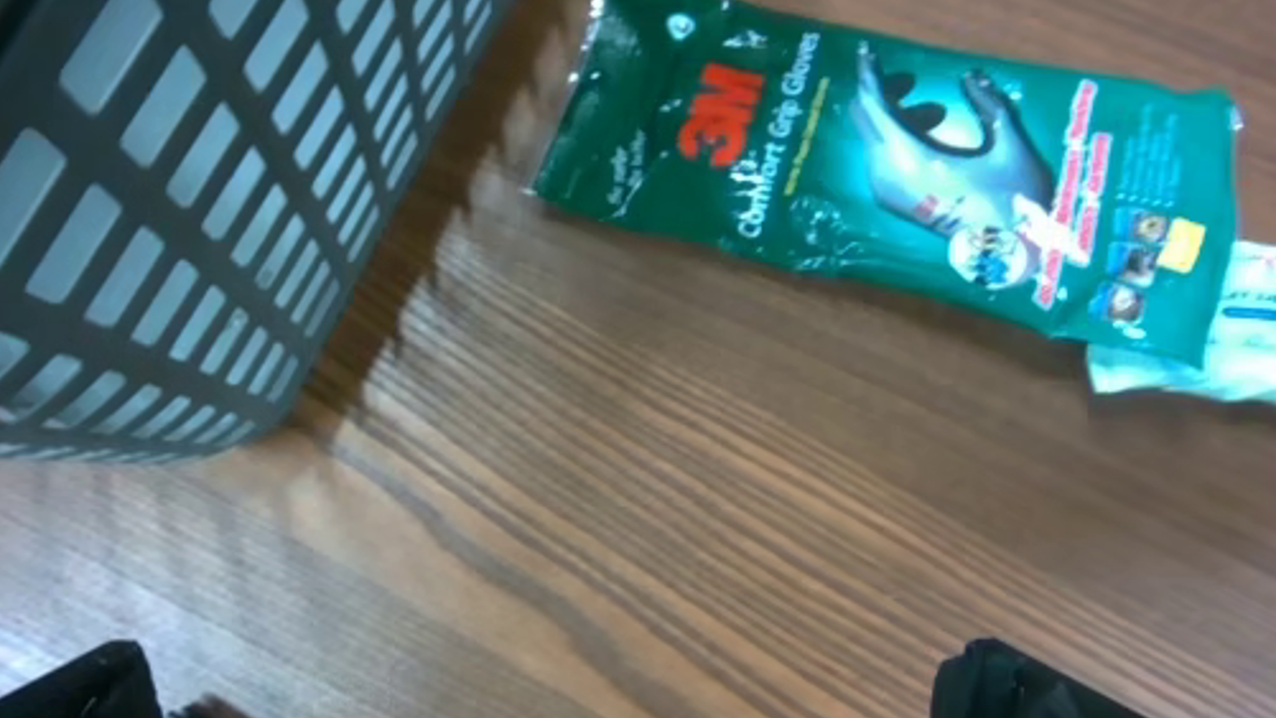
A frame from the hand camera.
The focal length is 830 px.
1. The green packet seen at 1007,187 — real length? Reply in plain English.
Looks like 29.5 cm.
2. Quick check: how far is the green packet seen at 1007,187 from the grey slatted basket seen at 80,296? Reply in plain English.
Looks like 36.3 cm.
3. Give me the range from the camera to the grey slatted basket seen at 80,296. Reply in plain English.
18.7 cm from the camera.
